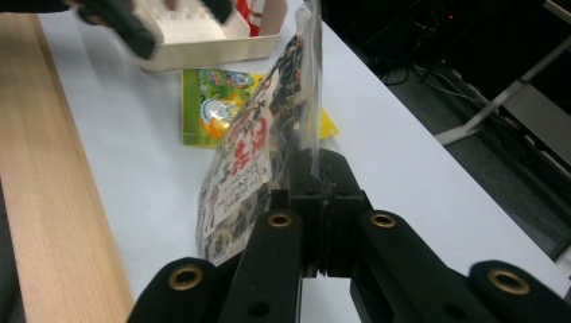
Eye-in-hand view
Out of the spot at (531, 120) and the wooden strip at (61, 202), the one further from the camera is the spot at (531, 120).
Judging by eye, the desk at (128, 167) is 31.7 centimetres from the camera.
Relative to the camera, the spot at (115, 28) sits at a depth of 19.1 centimetres.
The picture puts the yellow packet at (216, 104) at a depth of 37.7 centimetres.
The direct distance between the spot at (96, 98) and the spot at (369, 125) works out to 38.8 centimetres.
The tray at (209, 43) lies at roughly 40.2 centimetres from the camera.
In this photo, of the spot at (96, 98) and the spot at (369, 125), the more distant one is the spot at (369, 125).
